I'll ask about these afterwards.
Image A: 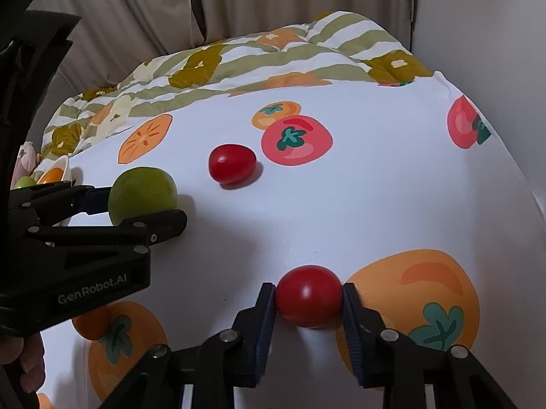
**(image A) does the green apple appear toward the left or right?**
Left

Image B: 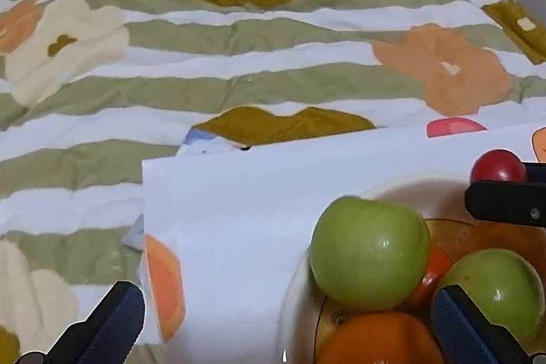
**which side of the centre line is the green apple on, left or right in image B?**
Right

